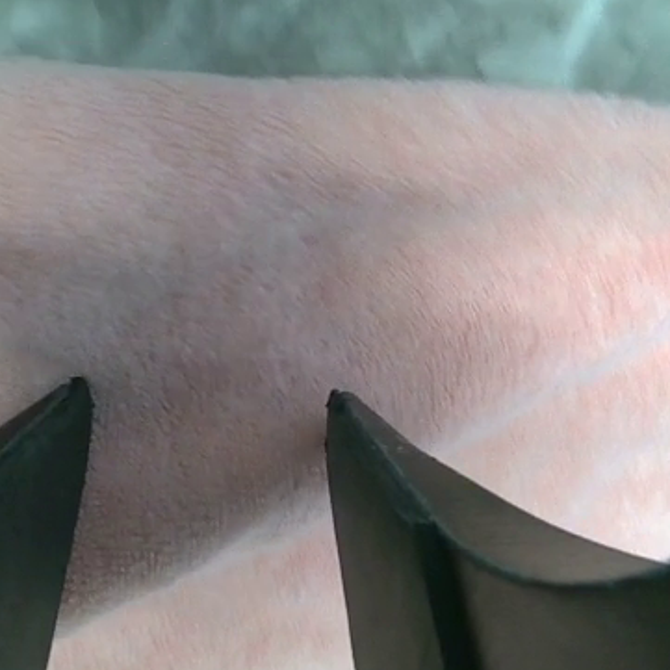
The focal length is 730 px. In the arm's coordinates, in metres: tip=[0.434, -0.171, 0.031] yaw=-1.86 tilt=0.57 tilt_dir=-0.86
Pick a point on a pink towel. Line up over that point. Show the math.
Pink towel: at (574, 288)
Going straight down, the gripper lands at: (193, 381)
Error right in the picture ~ 0.092 m
Error up in the picture ~ 0.014 m
Picture right, in the arm's axes = (cos(yaw), sin(yaw)) = (cos(-1.86), sin(-1.86)) = (-0.285, -0.958)
Picture up, in the arm's axes = (-sin(yaw), cos(yaw)) = (0.958, -0.285)
Move = error right * picture right + error up * picture up = 0.092 * (-0.285, -0.958) + 0.014 * (0.958, -0.285) = (-0.013, -0.092) m
Target = tip + move = (0.434, -0.171) + (-0.013, -0.092) = (0.421, -0.263) m
Distance to move = sqrt((-0.013)**2 + (-0.092)**2) = 0.093 m
Already lined up (within 0.02 m)? 0.093 >= 0.02, so no
